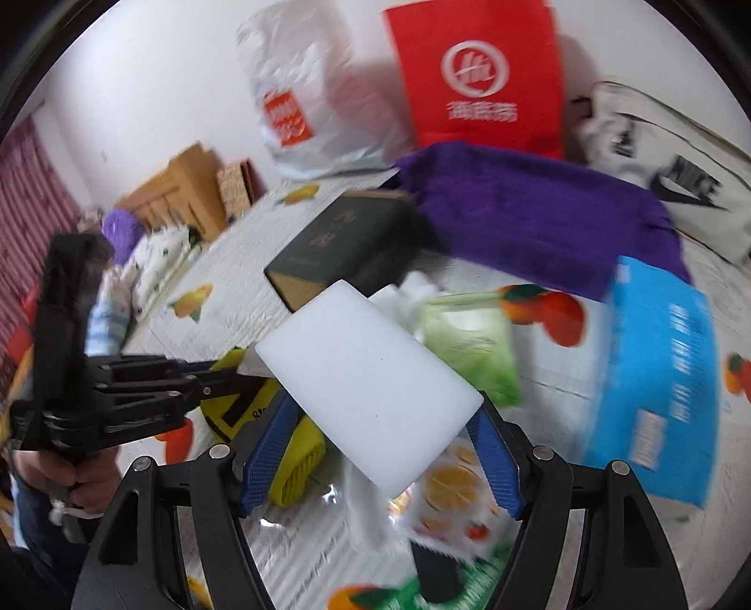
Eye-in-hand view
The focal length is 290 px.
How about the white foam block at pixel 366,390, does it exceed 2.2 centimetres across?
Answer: Yes
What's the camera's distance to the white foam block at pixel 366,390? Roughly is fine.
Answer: Maybe 10 centimetres.
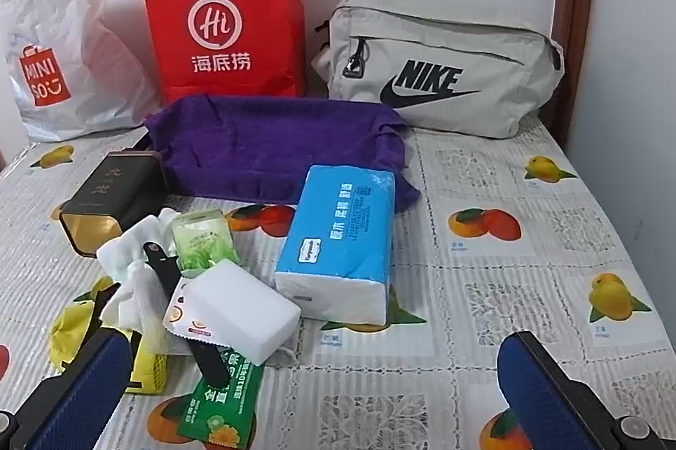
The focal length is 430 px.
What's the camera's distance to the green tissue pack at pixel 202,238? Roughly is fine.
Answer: Maybe 40 centimetres.
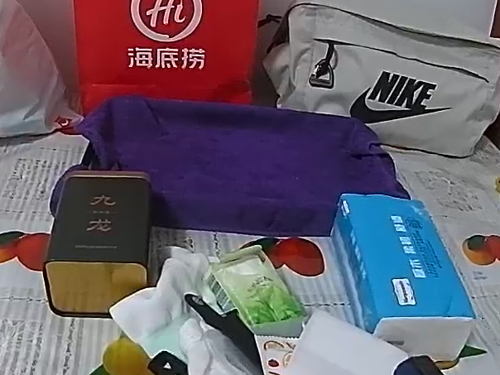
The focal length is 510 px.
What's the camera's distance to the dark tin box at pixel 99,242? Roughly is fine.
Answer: Maybe 38 centimetres.
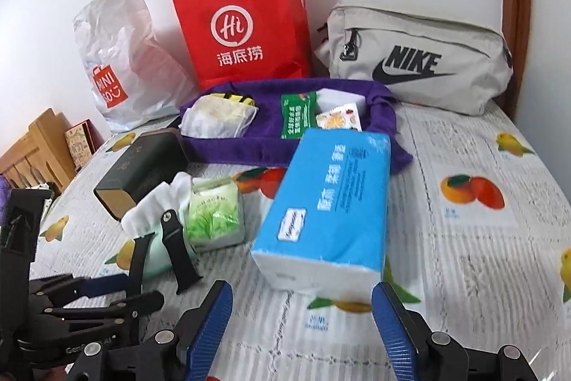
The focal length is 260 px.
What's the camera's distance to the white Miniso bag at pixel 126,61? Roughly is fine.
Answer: Maybe 35 centimetres.
